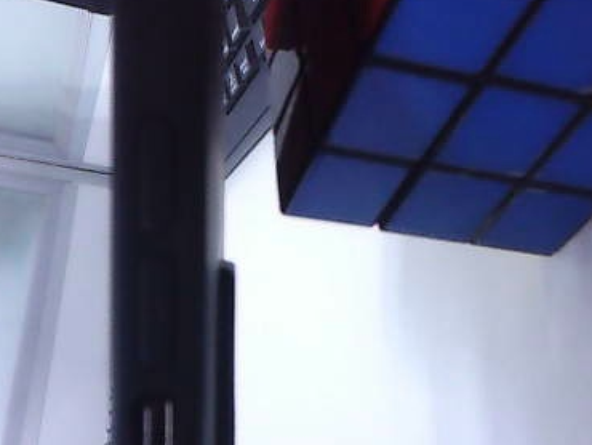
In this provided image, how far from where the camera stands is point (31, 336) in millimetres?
755

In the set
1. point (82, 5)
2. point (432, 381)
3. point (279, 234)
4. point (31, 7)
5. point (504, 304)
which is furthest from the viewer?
point (31, 7)

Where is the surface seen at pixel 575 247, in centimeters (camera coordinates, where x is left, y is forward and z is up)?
(-5.6, 15.0, -0.5)

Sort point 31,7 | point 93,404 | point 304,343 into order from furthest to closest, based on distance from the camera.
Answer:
point 93,404
point 31,7
point 304,343

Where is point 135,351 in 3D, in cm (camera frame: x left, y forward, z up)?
(1.8, 8.0, -1.4)

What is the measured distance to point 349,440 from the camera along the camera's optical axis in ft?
0.777

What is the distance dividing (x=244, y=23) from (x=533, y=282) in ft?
0.667

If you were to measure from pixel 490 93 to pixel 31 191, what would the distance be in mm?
767

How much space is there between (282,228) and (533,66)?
0.227 metres

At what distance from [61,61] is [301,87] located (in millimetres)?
576

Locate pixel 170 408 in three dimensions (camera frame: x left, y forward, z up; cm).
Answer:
(1.4, 8.0, -2.1)

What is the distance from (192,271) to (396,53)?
4.9 cm

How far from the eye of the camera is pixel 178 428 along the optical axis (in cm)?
8.0

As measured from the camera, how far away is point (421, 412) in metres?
0.197

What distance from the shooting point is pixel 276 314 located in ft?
1.072

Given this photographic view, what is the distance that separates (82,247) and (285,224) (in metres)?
0.522

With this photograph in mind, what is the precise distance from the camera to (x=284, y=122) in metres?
0.145

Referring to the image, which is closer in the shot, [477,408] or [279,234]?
[477,408]

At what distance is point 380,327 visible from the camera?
226mm

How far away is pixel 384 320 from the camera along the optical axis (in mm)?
225

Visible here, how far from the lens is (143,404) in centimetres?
8.0

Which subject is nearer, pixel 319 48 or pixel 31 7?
pixel 319 48

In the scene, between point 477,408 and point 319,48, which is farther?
point 477,408
